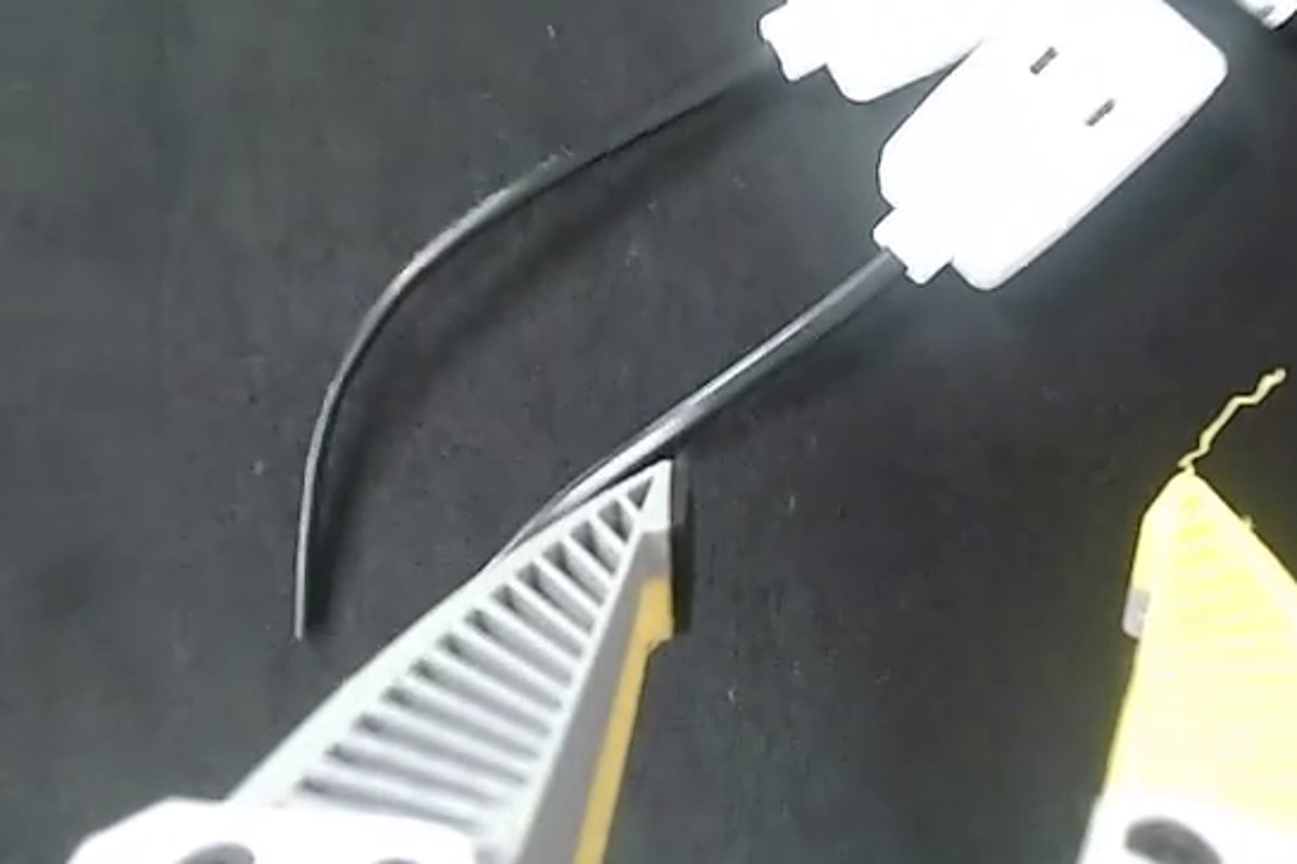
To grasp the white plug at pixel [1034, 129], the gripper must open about 31 millimetres.
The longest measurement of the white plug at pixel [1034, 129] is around 57 millimetres.
